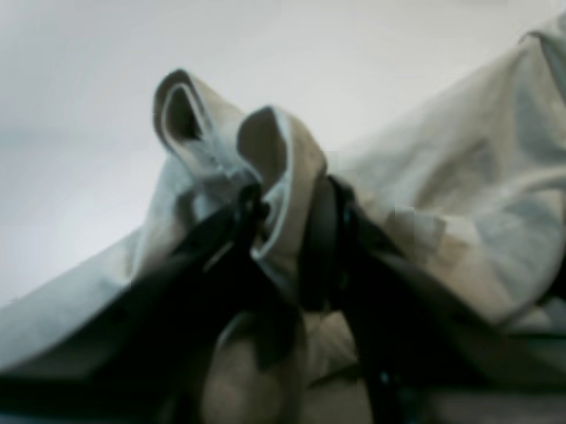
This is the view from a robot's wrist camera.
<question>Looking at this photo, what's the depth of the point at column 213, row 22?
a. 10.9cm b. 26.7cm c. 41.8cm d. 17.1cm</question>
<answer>b.</answer>
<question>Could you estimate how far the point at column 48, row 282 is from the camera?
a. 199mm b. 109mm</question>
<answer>a.</answer>
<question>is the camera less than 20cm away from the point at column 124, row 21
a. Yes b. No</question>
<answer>b.</answer>
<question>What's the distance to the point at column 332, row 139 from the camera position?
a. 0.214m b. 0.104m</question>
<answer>a.</answer>
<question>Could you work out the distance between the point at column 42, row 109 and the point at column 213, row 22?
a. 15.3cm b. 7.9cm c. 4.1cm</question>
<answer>a.</answer>
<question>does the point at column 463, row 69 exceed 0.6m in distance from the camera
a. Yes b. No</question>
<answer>b.</answer>
